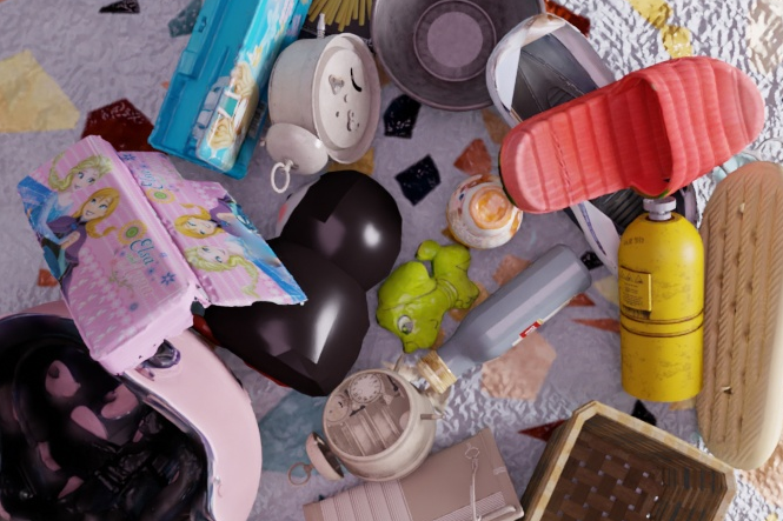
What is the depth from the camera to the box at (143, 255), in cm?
80.4
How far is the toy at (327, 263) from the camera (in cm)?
88.2
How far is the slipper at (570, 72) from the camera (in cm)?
91.2
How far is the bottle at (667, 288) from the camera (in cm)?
89.4
